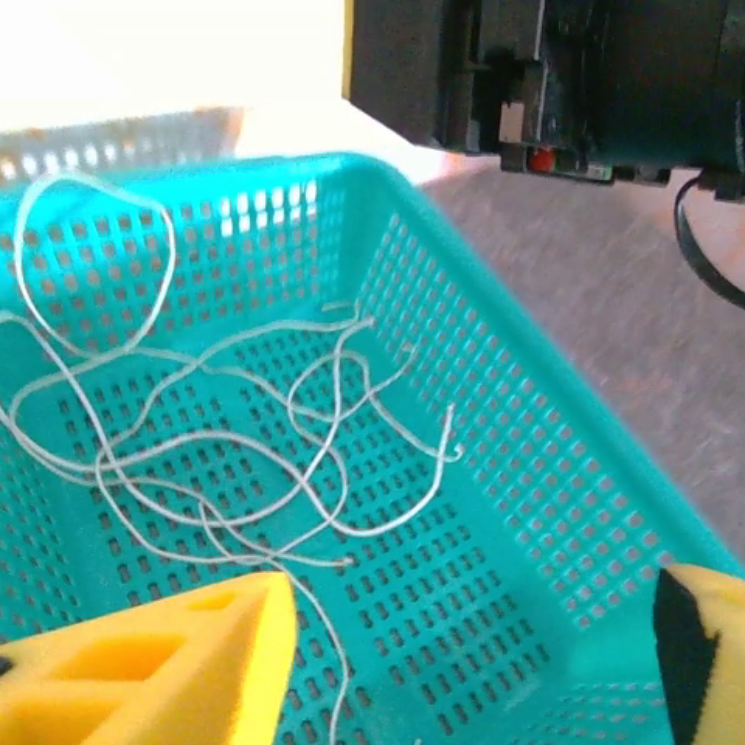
[request] how much the gripper must go left-right, up-down and front-back for touching the teal basket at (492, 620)? In mm, please. Spell it out.
[reply] twelve millimetres right, one hundred eighty-five millimetres down, one hundred sixty-four millimetres forward
